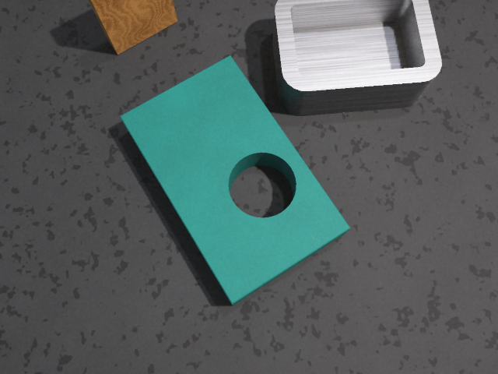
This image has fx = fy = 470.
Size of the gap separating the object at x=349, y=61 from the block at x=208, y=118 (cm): 1.4
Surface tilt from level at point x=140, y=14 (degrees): 90
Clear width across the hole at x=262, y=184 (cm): 3.5
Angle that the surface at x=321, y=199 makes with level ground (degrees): 0
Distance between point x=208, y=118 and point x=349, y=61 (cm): 9.1
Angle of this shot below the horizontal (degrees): 74
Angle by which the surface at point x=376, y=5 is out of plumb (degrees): 0
